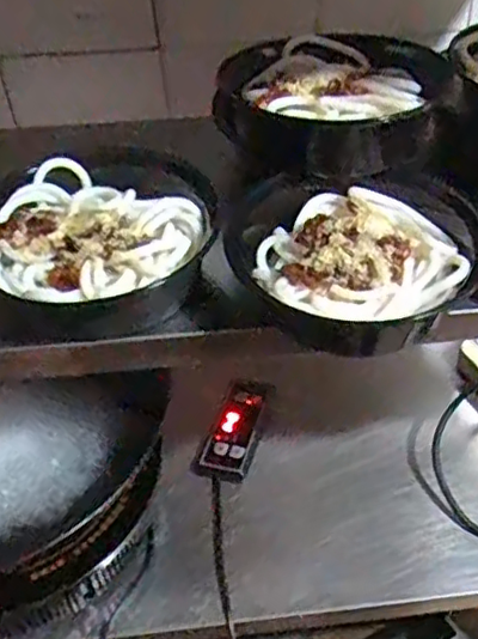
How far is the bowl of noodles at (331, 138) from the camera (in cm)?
53.6
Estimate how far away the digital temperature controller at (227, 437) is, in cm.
78.5
